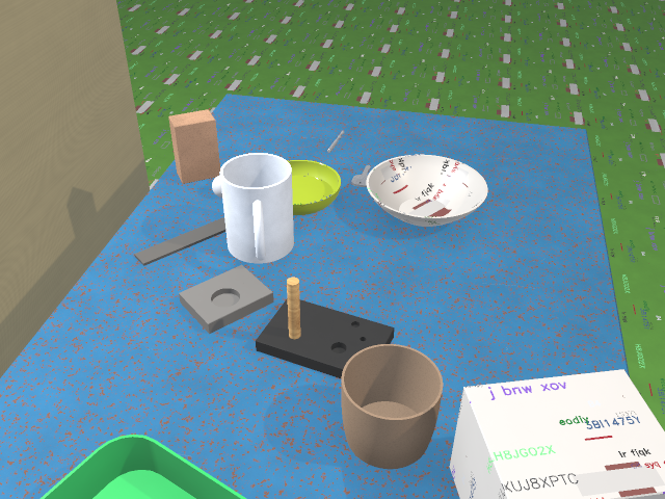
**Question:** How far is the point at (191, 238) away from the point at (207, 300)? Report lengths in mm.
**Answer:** ~123mm

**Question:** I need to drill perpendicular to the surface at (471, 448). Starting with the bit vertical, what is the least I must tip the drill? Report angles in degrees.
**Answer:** ~90°

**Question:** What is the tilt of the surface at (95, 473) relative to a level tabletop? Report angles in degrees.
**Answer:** ~90°

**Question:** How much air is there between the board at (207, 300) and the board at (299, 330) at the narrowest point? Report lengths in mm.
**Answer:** ~17mm

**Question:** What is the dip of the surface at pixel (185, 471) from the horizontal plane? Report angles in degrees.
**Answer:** ~90°

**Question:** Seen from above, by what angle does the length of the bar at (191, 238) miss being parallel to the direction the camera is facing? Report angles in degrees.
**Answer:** ~51°

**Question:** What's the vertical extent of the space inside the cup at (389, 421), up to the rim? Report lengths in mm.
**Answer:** ~63mm

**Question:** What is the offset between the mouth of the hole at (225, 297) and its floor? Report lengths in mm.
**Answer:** ~7mm

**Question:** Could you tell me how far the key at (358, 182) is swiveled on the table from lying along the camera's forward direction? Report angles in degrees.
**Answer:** ~16°

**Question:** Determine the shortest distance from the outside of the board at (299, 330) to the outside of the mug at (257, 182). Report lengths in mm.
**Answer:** ~51mm

